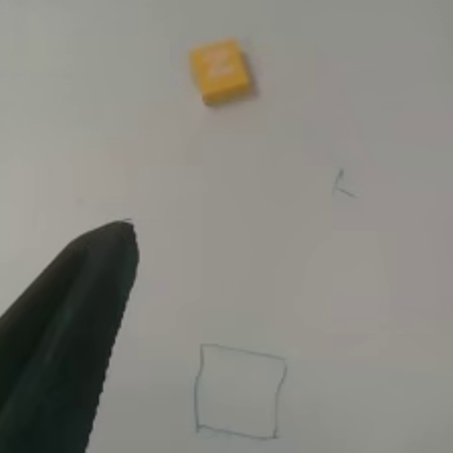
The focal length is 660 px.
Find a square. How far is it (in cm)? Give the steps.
Pixel: (239, 375)
Endpoints: (197, 385), (279, 398)
Apparent span = sqrt((279 - 197)^2 + (398 - 385)^2) = 83 px
Physical span ≈ 4.8 cm
Depth = focal length * physical span / apparent span = 660 * 4.8 / 83 = 38.2 cm
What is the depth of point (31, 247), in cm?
38.0
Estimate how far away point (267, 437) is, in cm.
37.6
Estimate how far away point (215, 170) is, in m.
0.40
